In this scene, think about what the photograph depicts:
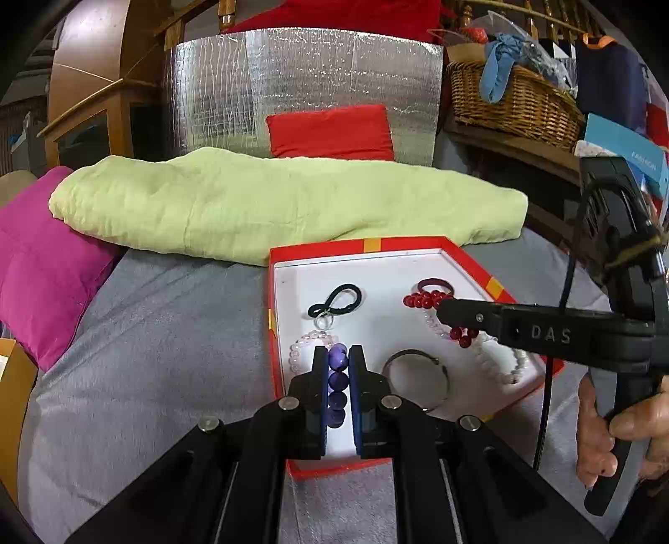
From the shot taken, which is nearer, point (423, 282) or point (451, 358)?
point (451, 358)

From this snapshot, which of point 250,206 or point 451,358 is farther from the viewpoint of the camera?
point 250,206

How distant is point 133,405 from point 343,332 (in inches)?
8.78

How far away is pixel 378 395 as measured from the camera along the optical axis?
0.277 ft

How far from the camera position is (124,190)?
0.247 m

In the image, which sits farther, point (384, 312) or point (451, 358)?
point (384, 312)

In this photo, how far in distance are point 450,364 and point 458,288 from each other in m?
0.128

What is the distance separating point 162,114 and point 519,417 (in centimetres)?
114.7

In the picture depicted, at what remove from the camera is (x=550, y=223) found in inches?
24.63

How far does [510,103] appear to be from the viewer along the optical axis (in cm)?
43.2

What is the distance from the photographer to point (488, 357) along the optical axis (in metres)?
0.214

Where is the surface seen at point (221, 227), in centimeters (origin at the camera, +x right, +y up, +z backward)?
(-14.3, 7.5, -29.8)

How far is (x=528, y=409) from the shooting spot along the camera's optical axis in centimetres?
16.8

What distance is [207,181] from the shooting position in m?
0.362

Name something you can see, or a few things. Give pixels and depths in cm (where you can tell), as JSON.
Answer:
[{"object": "purple bead bracelet", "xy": [337, 387]}, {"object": "grey cover", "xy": [159, 335], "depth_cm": 23.3}, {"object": "lime green blanket", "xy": [284, 205], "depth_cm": 33.1}, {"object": "magenta cushion", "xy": [38, 268]}, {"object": "silver bangle", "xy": [416, 379]}, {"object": "red tray", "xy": [418, 244], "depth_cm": 36.4}]

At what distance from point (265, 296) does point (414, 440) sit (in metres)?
0.260

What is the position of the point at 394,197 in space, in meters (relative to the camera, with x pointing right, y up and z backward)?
(0.102, 0.152, -0.408)

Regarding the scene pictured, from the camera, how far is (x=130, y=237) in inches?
10.46
